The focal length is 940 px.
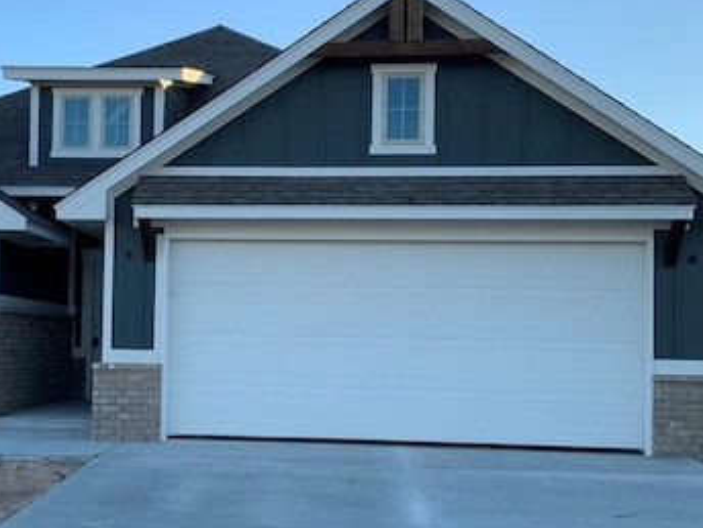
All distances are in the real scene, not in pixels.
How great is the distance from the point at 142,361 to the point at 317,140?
3.49m

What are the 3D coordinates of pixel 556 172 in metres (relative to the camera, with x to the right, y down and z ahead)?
(2.42, -1.08, 11.70)

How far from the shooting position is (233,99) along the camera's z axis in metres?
11.6

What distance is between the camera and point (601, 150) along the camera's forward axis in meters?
11.8

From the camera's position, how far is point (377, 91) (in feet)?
38.9

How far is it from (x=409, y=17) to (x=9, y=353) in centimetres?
750

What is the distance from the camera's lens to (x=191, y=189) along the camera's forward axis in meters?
11.5

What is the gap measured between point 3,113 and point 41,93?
7.51 ft

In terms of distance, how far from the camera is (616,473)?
1011 centimetres

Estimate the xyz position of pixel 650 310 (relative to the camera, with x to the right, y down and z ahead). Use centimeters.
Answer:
(347, 55, 1151)

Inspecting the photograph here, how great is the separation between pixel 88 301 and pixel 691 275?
9938 millimetres

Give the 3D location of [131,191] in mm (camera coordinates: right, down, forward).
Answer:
(-2762, -918, 11704)

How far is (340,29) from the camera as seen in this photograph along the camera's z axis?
1163 centimetres

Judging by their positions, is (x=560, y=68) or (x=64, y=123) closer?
(x=560, y=68)

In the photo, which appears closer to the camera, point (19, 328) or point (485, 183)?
point (485, 183)

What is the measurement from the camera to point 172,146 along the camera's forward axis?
1159 centimetres

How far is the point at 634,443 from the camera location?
37.9ft

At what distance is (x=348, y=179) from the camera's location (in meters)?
11.7

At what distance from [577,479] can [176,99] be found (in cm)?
1030

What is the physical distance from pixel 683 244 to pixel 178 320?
6061 mm

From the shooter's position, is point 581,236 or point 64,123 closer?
point 581,236
